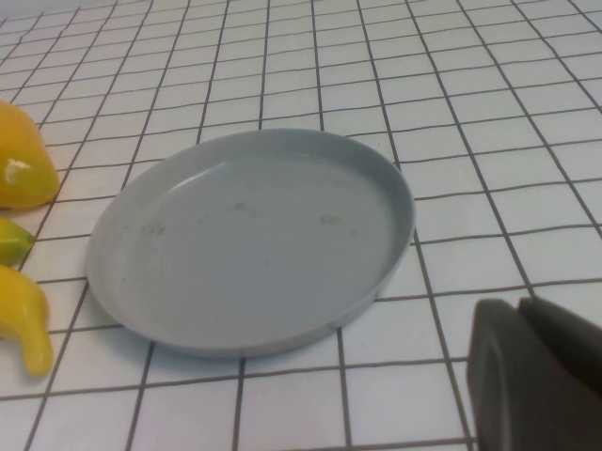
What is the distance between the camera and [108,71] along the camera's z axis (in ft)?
2.015

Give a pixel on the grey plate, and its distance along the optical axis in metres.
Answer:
[255, 236], 0.368 metres

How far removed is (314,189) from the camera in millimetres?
396

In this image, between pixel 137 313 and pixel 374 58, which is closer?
pixel 137 313

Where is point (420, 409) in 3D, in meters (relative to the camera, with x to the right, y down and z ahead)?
(0.057, 0.080, 0.268)

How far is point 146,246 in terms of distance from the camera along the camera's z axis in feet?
1.224

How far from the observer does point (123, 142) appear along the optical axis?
1.626 ft

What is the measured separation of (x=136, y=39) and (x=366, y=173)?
0.409 metres

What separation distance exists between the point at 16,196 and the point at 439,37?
1.364 feet

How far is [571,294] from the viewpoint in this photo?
308 millimetres

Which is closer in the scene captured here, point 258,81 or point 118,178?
point 118,178

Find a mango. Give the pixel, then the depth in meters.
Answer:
(19, 160), 0.409 meters

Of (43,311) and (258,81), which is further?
(258,81)

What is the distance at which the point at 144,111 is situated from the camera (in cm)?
53.6

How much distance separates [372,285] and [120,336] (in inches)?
5.73

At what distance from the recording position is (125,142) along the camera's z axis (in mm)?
495

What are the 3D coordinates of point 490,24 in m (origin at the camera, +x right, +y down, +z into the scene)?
(0.192, -0.214, 0.579)

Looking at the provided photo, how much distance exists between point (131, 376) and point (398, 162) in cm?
23.9

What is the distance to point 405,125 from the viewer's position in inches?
18.05
